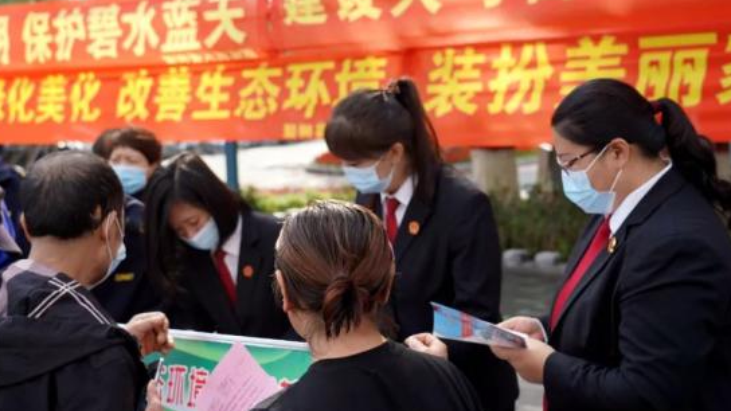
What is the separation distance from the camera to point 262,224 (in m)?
3.21

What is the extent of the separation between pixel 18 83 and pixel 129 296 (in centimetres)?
347

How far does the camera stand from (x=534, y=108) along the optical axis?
14.3 feet

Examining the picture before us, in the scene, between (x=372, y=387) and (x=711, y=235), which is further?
(x=711, y=235)

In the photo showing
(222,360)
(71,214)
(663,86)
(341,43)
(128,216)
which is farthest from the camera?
(341,43)

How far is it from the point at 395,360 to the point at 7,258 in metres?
2.27

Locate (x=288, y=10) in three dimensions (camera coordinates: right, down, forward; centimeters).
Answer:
(-38, -95, 488)

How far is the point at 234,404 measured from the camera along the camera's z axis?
2.45 metres

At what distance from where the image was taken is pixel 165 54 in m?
5.39

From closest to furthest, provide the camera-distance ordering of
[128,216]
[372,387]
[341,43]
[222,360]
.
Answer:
[372,387] → [222,360] → [128,216] → [341,43]

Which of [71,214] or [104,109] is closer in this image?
[71,214]

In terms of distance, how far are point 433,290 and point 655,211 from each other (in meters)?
0.88

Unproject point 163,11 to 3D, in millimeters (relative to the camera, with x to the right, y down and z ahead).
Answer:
(-1086, -1043, 5355)

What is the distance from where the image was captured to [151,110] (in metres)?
5.65

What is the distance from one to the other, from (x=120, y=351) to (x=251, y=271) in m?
1.26

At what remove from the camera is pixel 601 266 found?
2.22m

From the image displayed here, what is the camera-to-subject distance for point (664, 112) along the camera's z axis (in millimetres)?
2267

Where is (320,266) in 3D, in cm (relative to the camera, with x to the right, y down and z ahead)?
(-7, 10, 163)

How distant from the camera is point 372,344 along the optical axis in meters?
1.69

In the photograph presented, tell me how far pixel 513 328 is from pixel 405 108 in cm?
78

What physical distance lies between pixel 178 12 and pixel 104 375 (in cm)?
374

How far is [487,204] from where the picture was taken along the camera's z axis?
9.56 ft
